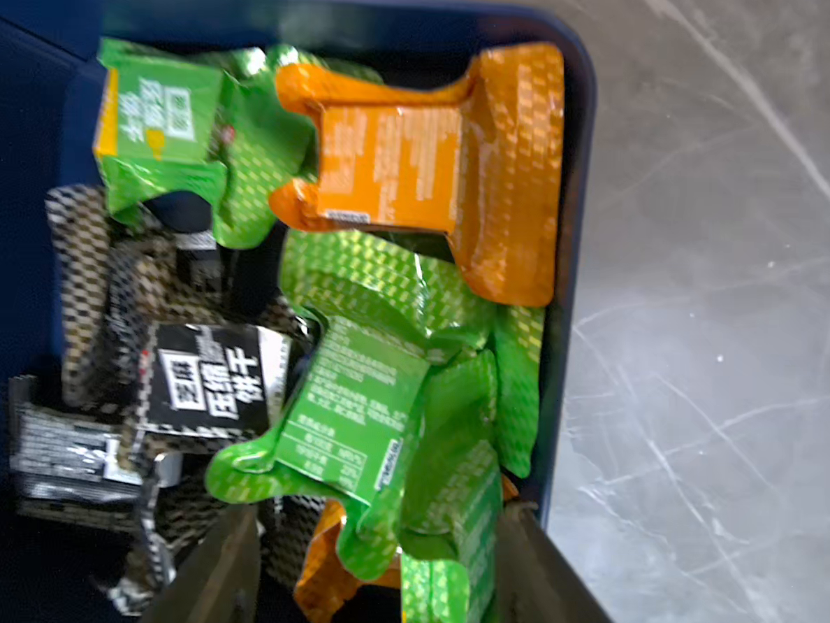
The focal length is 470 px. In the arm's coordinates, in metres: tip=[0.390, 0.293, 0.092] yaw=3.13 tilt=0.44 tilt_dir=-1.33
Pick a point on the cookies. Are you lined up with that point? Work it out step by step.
Cookies: pixel (359, 421)
Going straight down, the gripper lands at: (383, 446)
Error right in the picture ≈ -0.007 m
Error up in the picture ≈ 0.007 m
Picture right, in the arm's axes = (cos(yaw), sin(yaw)) = (cos(3.13), sin(3.13)) = (-1.000, 0.012)
Picture up, in the arm's axes = (-sin(yaw), cos(yaw)) = (-0.012, -1.000)
Move = error right × picture right + error up × picture up = -0.007 × (-1.000, 0.012) + 0.007 × (-0.012, -1.000) = (0.007, -0.007) m
Goal = tip + move = (0.390, 0.293) + (0.007, -0.007) = (0.397, 0.286) m
Length of the move = √(0.007² + (-0.007)²) = 0.010 m
Lined up (within 0.02 m)? 0.010 < 0.02, so yes
